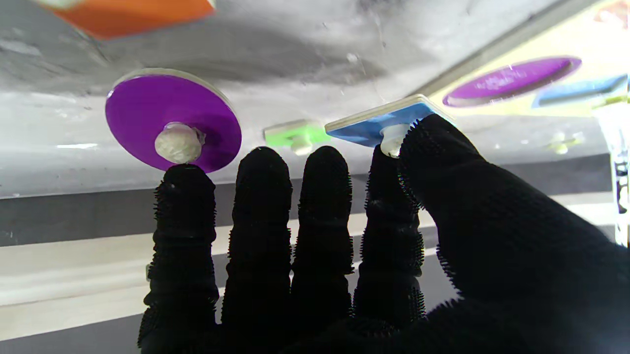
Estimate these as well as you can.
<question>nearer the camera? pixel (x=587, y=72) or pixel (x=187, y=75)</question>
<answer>pixel (x=187, y=75)</answer>
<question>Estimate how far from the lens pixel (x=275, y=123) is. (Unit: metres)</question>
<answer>0.146</answer>
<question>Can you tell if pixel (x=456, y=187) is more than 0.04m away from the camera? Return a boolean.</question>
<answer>true</answer>
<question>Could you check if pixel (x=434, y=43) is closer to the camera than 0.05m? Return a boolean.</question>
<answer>false</answer>
